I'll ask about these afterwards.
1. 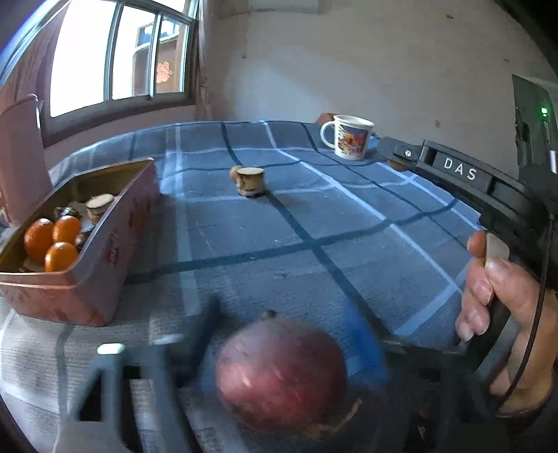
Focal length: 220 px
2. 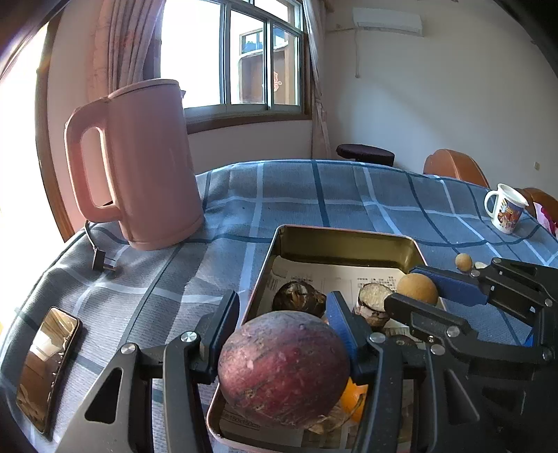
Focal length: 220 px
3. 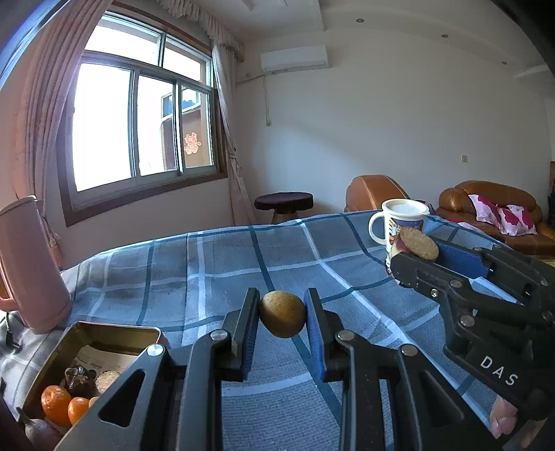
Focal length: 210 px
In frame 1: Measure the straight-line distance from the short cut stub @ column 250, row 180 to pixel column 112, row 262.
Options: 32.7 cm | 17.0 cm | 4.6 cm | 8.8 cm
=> 17.0 cm
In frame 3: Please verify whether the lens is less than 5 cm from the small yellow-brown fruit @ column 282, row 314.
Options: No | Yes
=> No
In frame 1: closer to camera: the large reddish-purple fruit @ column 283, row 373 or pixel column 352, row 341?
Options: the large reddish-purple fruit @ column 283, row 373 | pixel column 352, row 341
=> the large reddish-purple fruit @ column 283, row 373
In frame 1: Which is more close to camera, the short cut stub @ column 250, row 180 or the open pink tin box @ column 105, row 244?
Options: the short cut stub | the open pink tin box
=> the open pink tin box
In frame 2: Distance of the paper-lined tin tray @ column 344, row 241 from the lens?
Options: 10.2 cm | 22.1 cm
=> 22.1 cm
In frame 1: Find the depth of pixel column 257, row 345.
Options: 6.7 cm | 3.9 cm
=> 6.7 cm
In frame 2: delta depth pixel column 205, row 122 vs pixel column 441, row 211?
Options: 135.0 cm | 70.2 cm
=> 70.2 cm
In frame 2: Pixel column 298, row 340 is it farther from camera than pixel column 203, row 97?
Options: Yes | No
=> No
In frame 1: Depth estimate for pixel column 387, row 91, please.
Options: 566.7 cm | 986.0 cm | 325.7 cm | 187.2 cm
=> 187.2 cm
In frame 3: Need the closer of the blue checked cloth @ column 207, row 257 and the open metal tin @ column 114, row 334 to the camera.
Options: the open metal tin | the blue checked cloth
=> the open metal tin
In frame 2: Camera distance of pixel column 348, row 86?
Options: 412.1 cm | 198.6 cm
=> 198.6 cm
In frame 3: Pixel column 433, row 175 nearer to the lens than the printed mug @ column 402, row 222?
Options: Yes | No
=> No
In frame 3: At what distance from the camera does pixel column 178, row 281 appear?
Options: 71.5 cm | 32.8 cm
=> 32.8 cm
